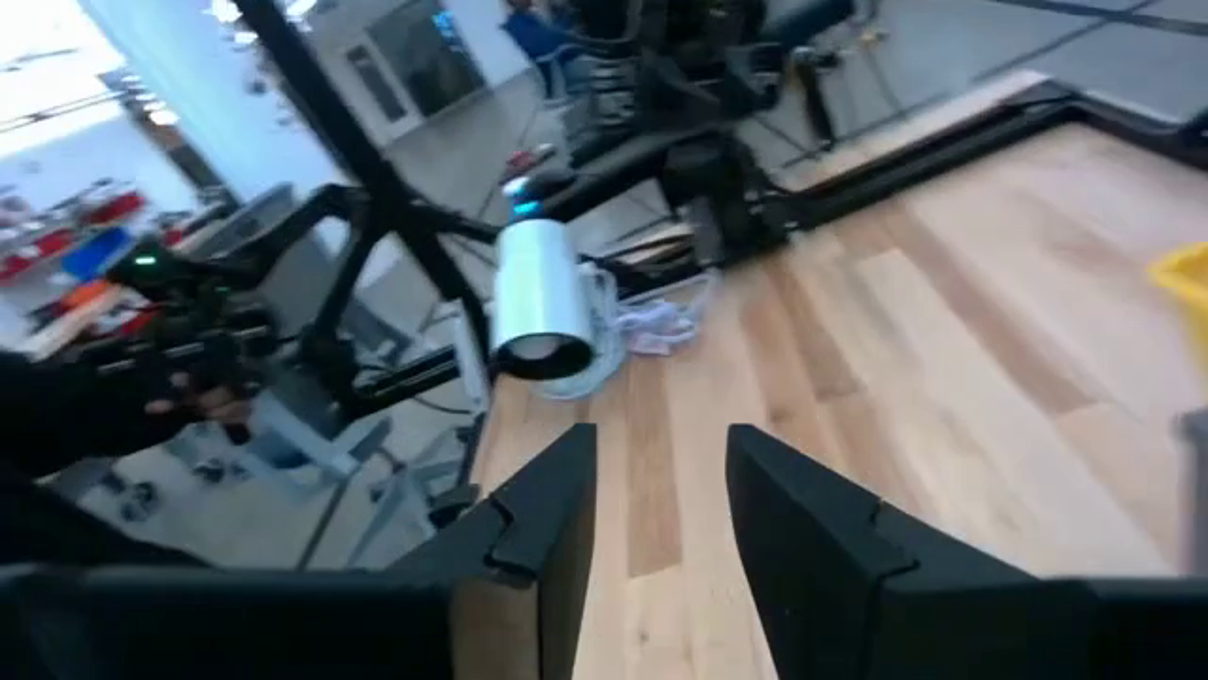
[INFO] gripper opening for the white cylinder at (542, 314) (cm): 9.5
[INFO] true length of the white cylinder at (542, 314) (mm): 174
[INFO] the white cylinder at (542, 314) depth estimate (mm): 614
